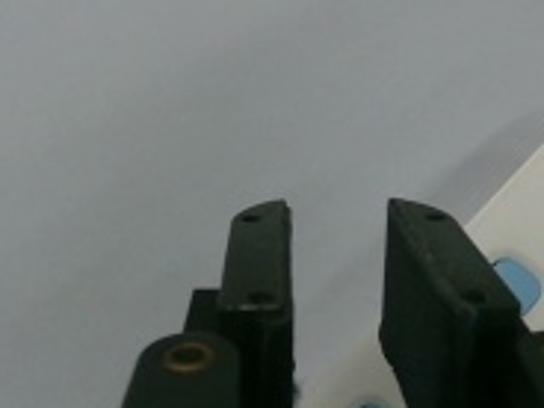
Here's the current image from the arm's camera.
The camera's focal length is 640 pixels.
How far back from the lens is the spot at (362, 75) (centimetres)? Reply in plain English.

The distance between the lens and the spot at (362, 75) is 19.1 centimetres.

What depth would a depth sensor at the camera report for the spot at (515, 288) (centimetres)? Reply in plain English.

Measured from the camera, the spot at (515, 288) is 13.3 centimetres away.

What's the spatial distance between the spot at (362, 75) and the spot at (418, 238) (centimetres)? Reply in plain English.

In the real scene, the spot at (362, 75) and the spot at (418, 238) are separated by 10.9 centimetres, point to point.

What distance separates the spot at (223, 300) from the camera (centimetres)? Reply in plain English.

The depth of the spot at (223, 300) is 8.0 centimetres.

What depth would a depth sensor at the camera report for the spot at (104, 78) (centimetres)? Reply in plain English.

The camera is separated from the spot at (104, 78) by 20.4 centimetres.

